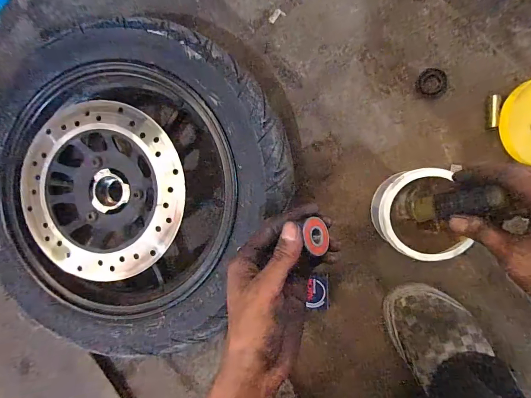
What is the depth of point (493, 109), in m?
0.40
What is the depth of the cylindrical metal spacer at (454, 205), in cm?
32.2
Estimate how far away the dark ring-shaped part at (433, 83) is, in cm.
42.1
